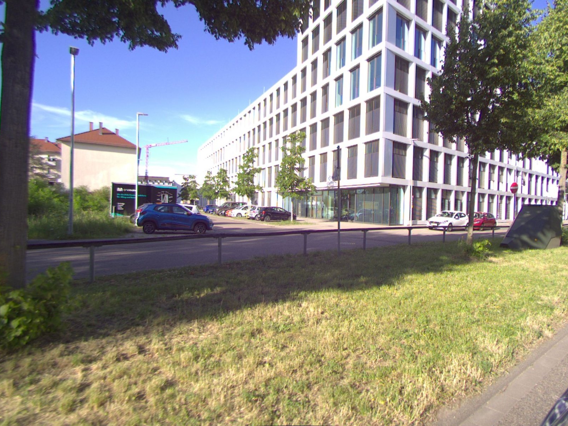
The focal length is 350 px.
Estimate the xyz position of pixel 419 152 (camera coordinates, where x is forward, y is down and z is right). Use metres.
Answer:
(30.68, -5.12, 12.04)

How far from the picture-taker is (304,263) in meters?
7.96

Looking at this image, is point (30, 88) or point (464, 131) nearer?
point (30, 88)

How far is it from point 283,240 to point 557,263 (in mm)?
8962

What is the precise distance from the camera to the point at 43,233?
47.5ft

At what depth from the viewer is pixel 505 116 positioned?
8978 mm

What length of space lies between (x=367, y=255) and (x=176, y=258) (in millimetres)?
4904

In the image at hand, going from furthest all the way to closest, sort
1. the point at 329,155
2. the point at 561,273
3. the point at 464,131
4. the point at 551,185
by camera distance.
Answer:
1. the point at 551,185
2. the point at 329,155
3. the point at 464,131
4. the point at 561,273

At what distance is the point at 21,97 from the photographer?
11.6ft

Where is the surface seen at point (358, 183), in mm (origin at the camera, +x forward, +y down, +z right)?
(30352, -2515, 6527)

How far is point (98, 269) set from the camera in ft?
24.8

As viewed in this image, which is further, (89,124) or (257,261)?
(89,124)

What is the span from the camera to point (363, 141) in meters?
29.6

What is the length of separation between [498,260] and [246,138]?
183 ft

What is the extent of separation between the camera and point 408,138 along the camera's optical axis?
2910cm

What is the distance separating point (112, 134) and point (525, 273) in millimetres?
78123

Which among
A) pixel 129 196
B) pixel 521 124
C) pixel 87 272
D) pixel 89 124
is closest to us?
pixel 87 272

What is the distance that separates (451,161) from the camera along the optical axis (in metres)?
34.6

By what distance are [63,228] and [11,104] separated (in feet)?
41.6

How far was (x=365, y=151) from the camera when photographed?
29594 mm

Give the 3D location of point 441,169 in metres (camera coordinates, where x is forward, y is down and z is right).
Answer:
(33.15, -4.03, 15.12)

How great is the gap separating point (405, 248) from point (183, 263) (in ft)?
22.1

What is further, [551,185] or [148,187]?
[551,185]
